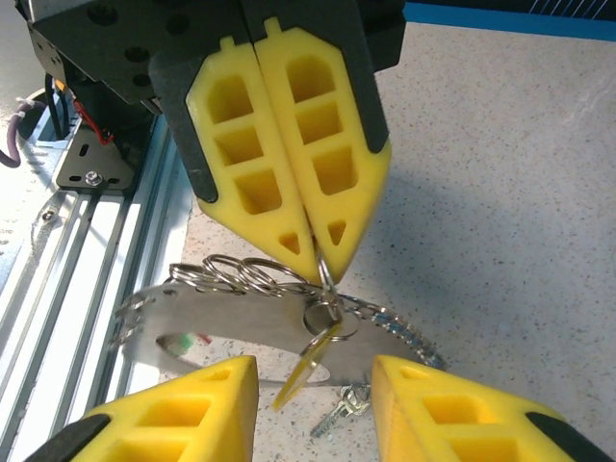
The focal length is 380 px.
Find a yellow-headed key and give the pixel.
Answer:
[309,368]

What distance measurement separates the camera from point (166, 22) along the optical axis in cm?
9.8

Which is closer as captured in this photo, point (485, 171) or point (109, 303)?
point (109, 303)

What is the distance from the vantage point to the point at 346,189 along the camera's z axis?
10.6cm

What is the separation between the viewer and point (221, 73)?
0.301 feet

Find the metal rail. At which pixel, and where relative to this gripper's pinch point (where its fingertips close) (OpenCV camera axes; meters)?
[67, 270], offset (-0.203, -0.005, 0.218)

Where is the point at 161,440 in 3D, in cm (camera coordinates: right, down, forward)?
(-2.3, 3.2, 5.9)

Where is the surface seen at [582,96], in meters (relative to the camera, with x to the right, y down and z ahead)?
(0.367, -0.185, 0.500)

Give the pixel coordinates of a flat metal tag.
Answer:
(226, 322)

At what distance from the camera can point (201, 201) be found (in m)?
0.098

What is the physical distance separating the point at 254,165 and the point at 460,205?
0.337 metres

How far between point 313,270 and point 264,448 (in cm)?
21.5

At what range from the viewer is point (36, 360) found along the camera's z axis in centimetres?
27.5

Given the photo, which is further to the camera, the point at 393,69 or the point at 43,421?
the point at 393,69

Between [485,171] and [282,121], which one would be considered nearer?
[282,121]

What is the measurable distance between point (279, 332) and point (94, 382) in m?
0.226

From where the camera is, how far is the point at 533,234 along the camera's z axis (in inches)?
14.83

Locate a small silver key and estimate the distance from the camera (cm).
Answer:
(342,414), 27.7 cm

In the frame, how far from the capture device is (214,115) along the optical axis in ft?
0.312

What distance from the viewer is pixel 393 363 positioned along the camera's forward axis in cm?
8.4

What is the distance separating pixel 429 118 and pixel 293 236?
404 mm
